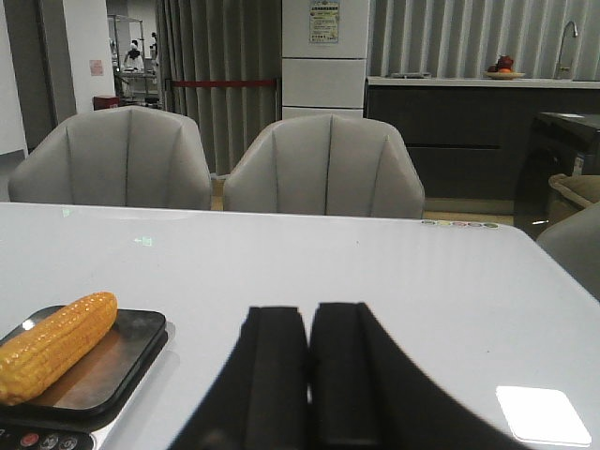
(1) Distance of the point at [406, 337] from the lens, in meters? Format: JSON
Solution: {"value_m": 0.501}
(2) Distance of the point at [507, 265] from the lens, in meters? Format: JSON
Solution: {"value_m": 0.682}
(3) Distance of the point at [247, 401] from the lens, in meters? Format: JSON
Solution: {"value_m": 0.080}
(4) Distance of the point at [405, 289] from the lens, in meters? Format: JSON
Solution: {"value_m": 0.607}
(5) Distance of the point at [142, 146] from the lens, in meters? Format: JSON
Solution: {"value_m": 1.212}
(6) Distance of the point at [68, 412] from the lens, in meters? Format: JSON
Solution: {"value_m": 0.341}
